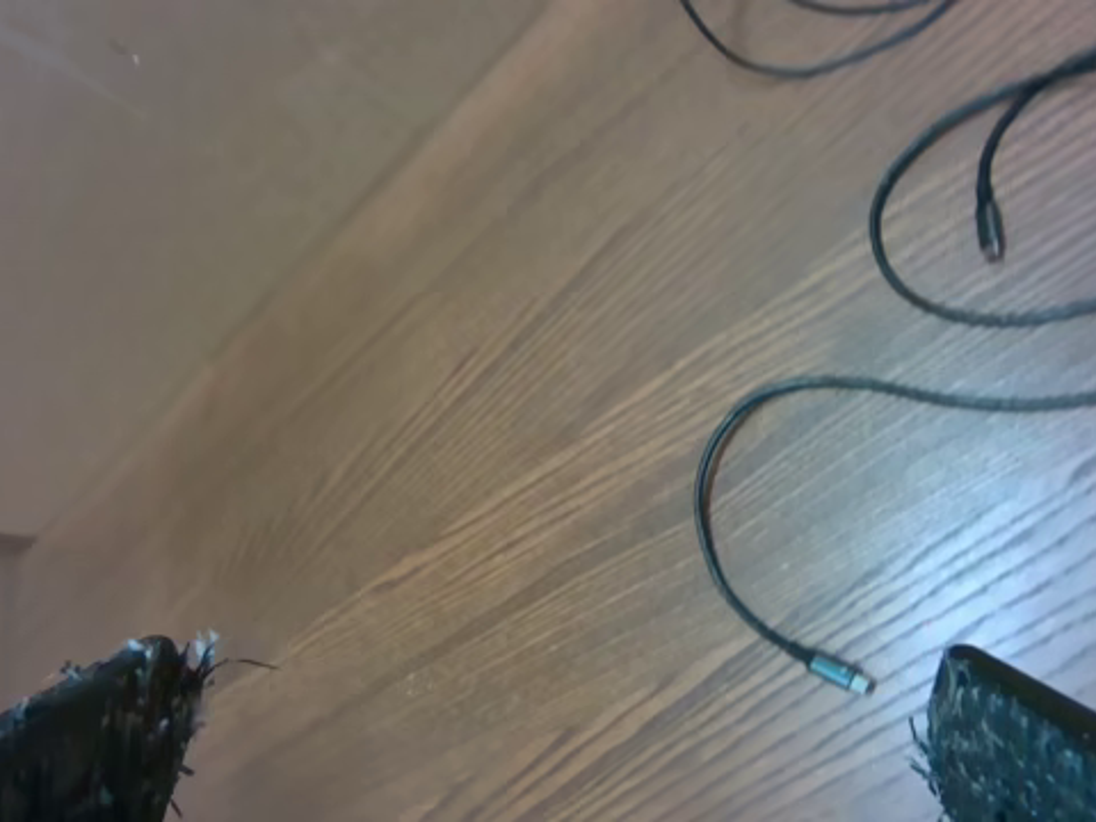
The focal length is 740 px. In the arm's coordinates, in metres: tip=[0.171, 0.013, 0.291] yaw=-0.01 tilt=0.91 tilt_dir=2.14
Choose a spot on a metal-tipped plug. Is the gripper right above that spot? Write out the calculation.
Metal-tipped plug: pixel (832, 670)
Where the gripper would land: (960, 649)
Error right in the picture ≈ -0.058 m
Error up in the picture ≈ -0.011 m
Picture right, in the arm's axes = (cos(yaw), sin(yaw)) = (cos(-0.01), sin(-0.01)) = (1.000, -0.010)
Picture up, in the arm's axes = (-sin(yaw), cos(yaw)) = (0.010, 1.000)
Move = error right * picture right + error up * picture up = -0.058 * (1.000, -0.010) + (-0.011) * (0.010, 1.000) = (-0.058, -0.010) m
New position = tip + move = (0.171, 0.013) + (-0.058, -0.010) = (0.113, 0.003) m
Distance to move = sqrt((-0.058)^2 + (-0.010)^2) = 0.059 m
Lined up (within 0.02 m)? 0.059 >= 0.02, so no
